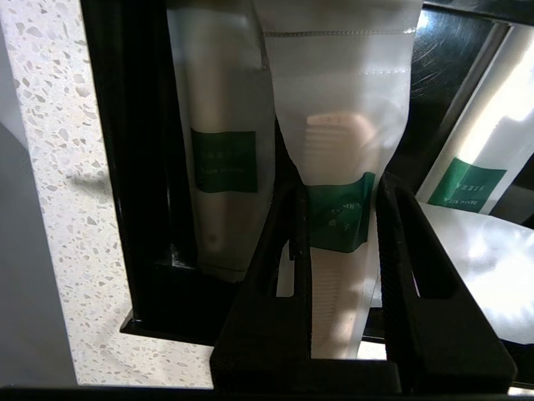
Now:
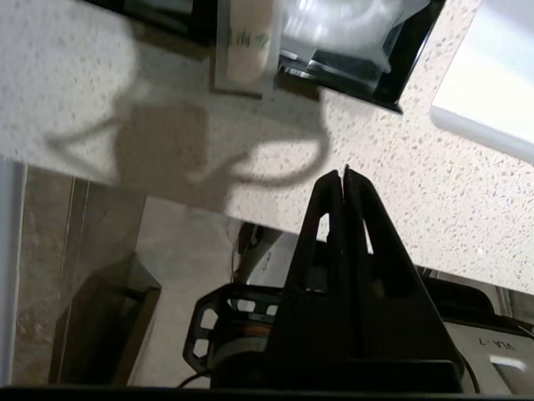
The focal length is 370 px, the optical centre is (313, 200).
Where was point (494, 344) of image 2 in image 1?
out of view
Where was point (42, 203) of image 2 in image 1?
hidden
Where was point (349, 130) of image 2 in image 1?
hidden
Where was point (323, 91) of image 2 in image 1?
hidden
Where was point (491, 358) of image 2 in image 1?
out of view
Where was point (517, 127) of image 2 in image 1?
out of view
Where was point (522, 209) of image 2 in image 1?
out of view
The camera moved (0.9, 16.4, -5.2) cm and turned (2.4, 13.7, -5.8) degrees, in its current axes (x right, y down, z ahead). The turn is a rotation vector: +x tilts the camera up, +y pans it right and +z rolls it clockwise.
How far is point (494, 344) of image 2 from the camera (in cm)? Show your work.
Match in image 1: out of view, so can't triangulate
Depth ≈ 51.8 cm
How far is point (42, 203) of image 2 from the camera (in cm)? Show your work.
Match in image 1: hidden, so can't triangulate
Depth ≈ 52.7 cm
